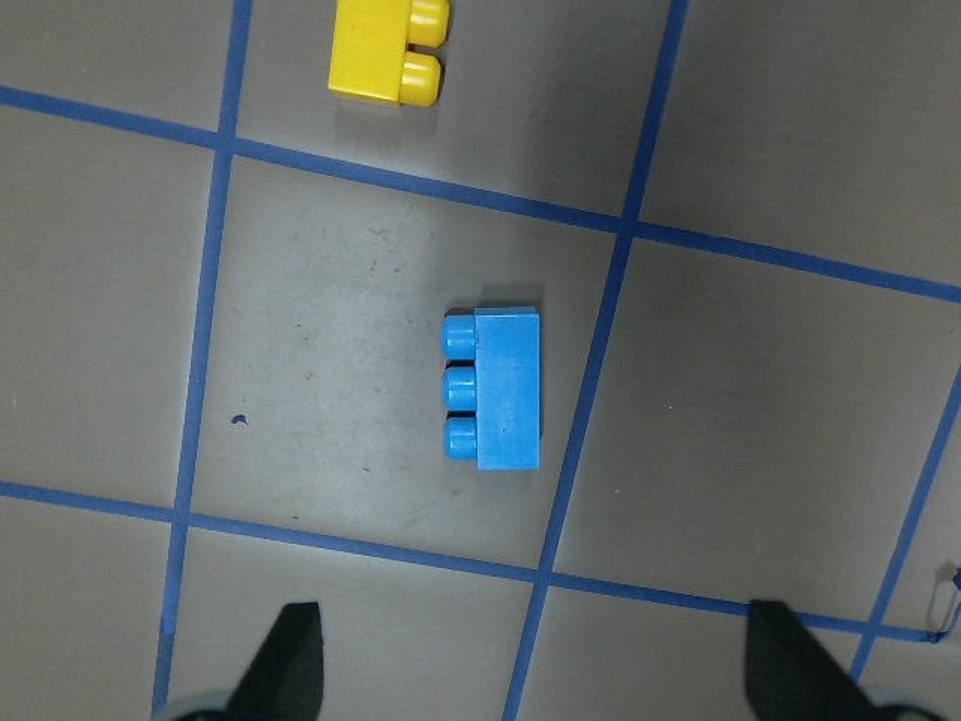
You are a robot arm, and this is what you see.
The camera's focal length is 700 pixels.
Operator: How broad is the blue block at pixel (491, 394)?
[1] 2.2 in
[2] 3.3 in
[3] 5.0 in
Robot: [1]
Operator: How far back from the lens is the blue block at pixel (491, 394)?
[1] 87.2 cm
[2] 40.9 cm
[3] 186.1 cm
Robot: [2]
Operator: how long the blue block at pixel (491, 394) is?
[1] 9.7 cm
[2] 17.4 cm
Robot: [1]
